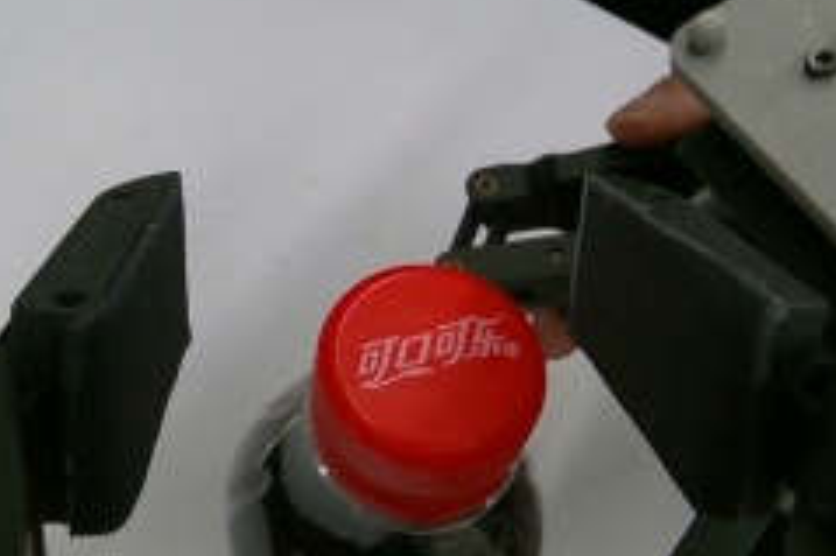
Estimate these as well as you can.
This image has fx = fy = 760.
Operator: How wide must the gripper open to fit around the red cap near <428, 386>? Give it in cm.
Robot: 3.3cm
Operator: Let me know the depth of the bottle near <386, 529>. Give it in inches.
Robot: 5.0in
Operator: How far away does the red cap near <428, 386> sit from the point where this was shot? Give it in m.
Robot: 0.113m
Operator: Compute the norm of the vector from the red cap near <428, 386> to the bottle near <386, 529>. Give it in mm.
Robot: 31mm
